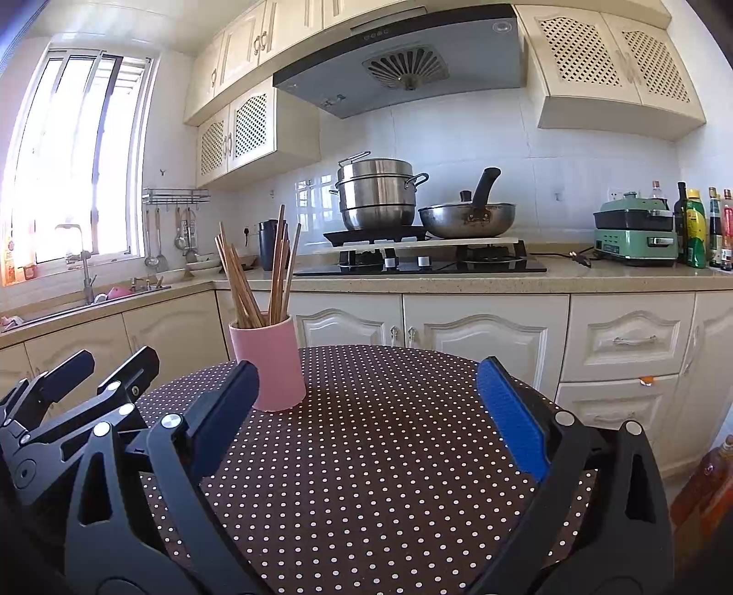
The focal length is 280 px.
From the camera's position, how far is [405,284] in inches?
26.70

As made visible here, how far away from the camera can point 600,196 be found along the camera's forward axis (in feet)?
2.75

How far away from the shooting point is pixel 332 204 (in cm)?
142.5

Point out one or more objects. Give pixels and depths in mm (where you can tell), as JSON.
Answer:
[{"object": "black gas hob", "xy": [422, 263], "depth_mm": 758}, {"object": "beige stone countertop", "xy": [458, 282], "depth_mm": 617}, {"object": "black handle", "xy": [485, 189], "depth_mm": 600}, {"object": "green countertop appliance", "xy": [637, 233]}]

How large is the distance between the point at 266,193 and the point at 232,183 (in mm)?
228

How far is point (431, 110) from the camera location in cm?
109.4

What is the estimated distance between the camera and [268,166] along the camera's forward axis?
1.34 meters

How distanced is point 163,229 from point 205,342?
796mm

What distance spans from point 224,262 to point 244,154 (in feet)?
3.69

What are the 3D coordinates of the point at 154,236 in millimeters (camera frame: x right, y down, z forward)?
(-1204, -254, 1238)

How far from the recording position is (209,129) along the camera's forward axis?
134.8cm

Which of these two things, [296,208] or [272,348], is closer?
[272,348]

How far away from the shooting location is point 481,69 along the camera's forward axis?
2.667 ft

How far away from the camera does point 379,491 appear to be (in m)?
0.18

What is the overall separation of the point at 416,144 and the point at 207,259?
1256mm

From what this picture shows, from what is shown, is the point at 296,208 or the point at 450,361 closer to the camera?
the point at 450,361

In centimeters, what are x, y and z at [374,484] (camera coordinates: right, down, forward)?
(0.5, 16.9, 19.1)

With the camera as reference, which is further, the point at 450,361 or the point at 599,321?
the point at 599,321
